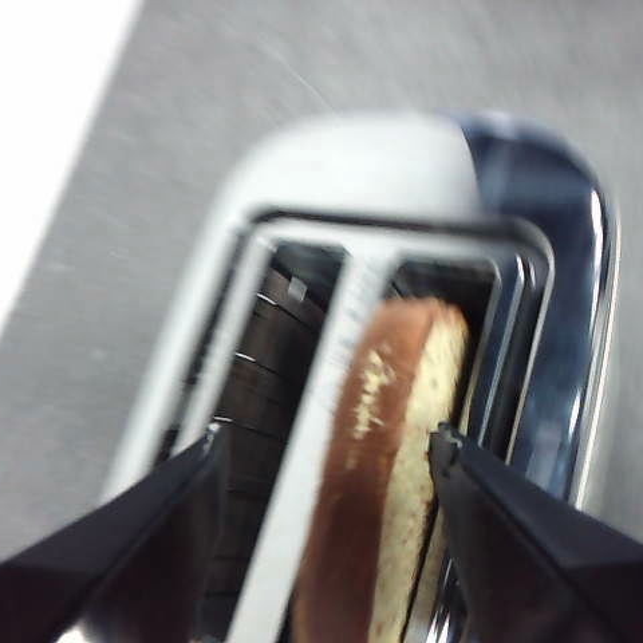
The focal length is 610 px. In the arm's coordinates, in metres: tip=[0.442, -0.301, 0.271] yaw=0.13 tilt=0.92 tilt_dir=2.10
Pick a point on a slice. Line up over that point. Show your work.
Slice: pixel (382, 456)
Where the gripper would land: (374, 467)
Error right in the image ≈ 0.002 m
Error up in the image ≈ 0.003 m
Image right, in the arm's axes = (cos(yaw), sin(yaw)) = (cos(0.13), sin(0.13)) = (0.992, 0.130)
Image up, in the arm's axes = (-sin(yaw), cos(yaw)) = (-0.130, 0.992)
Move = error right × image right + error up × image up = 0.002 × (0.992, 0.130) + 0.003 × (-0.130, 0.992) = (0.002, 0.003) m
Target = tip + move = (0.442, -0.301) + (0.002, 0.003) = (0.444, -0.298) m
Distance to move = √(0.002² + 0.003²) = 0.004 m
Lined up to begin with (within 0.02 m)? 0.004 < 0.02, so yes
